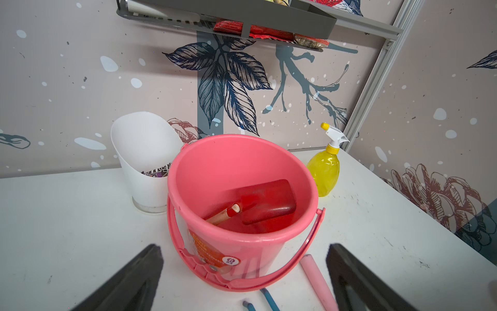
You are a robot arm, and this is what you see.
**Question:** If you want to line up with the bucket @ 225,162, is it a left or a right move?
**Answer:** left

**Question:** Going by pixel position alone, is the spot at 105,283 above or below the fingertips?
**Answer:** below

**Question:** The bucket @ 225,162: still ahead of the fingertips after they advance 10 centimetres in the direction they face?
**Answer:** yes

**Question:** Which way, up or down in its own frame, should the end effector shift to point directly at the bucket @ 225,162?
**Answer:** down

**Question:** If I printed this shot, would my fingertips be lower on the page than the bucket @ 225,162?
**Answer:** yes

